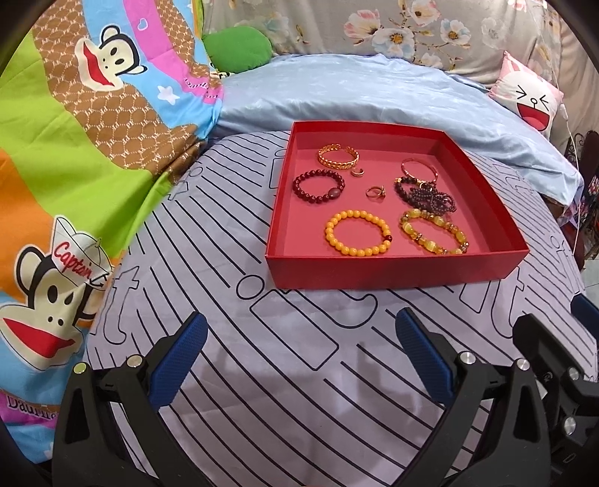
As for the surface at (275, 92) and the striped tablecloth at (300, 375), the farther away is the surface at (275, 92).
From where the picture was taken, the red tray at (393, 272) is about 0.163 m away.
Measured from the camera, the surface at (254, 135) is 0.394 m away.
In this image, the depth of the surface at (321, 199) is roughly 0.256 m.
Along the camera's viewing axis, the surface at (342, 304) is 0.183 m out.
